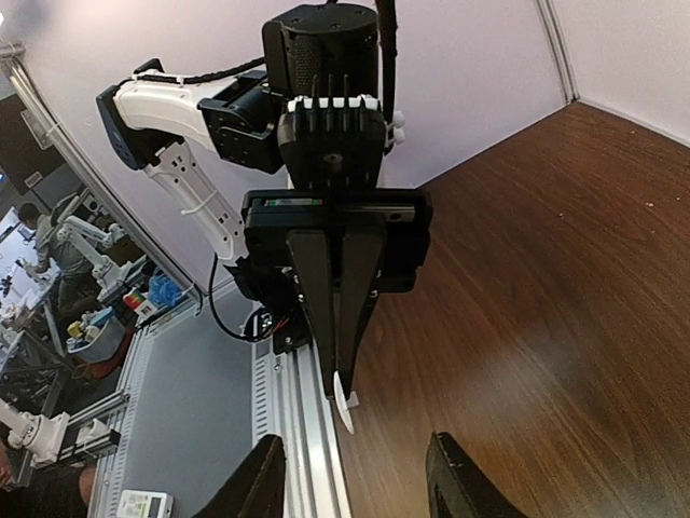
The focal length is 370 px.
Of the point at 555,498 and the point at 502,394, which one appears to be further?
the point at 502,394

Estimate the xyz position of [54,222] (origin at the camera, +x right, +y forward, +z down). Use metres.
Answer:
(-0.670, 0.638, -0.077)

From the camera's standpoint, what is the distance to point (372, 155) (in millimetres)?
129

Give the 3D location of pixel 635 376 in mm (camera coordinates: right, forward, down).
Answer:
(286, 276, 119)

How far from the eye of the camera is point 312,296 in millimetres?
164

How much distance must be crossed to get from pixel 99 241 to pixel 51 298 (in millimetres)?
2469

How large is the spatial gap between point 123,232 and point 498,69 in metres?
1.259

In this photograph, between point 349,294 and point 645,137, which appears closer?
point 349,294

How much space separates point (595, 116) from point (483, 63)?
260 mm

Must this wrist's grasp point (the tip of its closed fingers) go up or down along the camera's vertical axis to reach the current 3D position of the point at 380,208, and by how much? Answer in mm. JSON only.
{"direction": "up", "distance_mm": 78}

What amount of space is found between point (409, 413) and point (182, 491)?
368mm

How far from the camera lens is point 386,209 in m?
0.183

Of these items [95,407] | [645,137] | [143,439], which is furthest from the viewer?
[95,407]

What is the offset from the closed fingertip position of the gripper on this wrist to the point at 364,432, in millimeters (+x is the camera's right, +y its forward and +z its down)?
(15, 303, 150)

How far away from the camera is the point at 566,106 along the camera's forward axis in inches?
26.56

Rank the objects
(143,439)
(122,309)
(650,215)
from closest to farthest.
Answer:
1. (650,215)
2. (143,439)
3. (122,309)

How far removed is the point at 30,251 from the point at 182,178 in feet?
10.964

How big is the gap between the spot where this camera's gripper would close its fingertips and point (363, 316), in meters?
0.078

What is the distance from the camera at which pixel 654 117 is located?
1.605ft

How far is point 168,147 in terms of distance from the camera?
42.1cm

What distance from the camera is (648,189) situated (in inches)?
16.32

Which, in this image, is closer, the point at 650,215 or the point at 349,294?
the point at 349,294

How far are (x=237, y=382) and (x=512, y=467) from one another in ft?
1.429

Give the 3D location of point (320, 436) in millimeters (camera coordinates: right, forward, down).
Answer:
(-37, 418, 223)

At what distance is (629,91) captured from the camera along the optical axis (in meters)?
0.525

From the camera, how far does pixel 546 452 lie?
27.8 cm

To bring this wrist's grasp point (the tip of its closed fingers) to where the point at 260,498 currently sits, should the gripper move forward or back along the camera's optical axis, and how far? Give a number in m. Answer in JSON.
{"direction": "back", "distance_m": 0.026}
